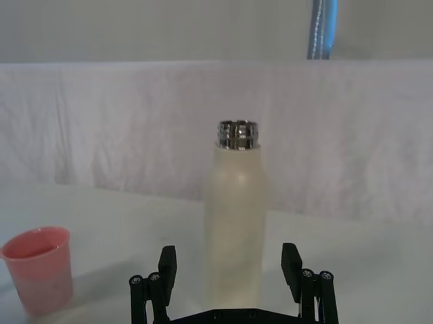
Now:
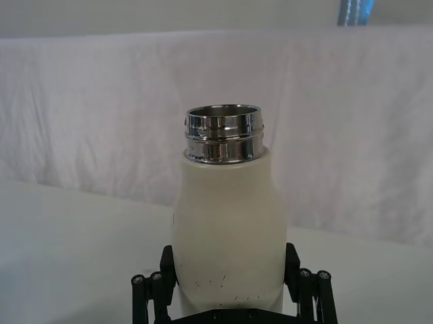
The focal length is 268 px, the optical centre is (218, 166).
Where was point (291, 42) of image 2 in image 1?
[268, 70]
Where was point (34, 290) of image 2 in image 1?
[81, 251]
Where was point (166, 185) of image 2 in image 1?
[170, 182]
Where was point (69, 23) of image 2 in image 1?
[82, 47]
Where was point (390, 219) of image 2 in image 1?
[346, 204]
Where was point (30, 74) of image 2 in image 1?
[56, 91]
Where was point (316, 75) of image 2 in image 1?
[287, 94]
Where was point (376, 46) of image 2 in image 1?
[329, 74]
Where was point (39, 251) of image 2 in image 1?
[76, 228]
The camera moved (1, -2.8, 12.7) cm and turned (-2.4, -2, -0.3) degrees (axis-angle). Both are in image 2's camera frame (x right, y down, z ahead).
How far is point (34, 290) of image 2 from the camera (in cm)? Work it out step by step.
In image 1: (81, 251)
Lens distortion: small
Corrected for the turn = (81, 251) rotated by (2.4, 2, 0.3) degrees = (94, 237)
Shift in x = 94 − 34 = 60 px
Pixels from centre = 94 − 218 = -124 px
Depth = (focal length × move right − pixels from centre × move ahead) / shift = (268 × 1 − (-124) × 12.7) / 60 = (268 − (-1574.8)) / 60 = 1842.8 / 60 = 30.7 cm
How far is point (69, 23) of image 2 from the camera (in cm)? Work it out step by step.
In image 1: (82, 47)
Lens distortion: small
Corrected for the turn = (82, 47) rotated by (2.4, 2, 0.3) degrees = (92, 35)
Shift in x = 92 − 69 = 23 px
Pixels from centre = 92 − 218 = -126 px
Depth = (focal length × move right − pixels from centre × move ahead) / shift = (268 × 1 − (-126) × 12.7) / 23 = (268 − (-1600.2)) / 23 = 1868.2 / 23 = 81.2 cm
